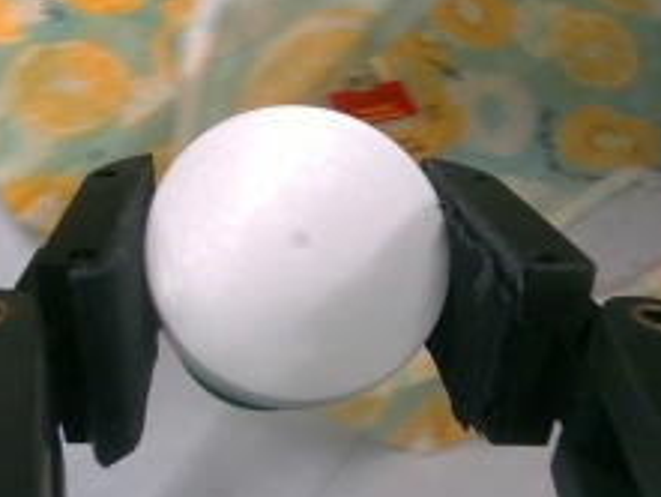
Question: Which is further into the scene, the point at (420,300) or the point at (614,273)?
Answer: point at (614,273)

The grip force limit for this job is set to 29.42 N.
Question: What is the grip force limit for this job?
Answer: 29.42 N

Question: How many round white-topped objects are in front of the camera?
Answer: Just one

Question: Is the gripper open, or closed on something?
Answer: Closed

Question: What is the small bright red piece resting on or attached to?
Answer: The small red piece is on the fabric with the orange-slice pattern.

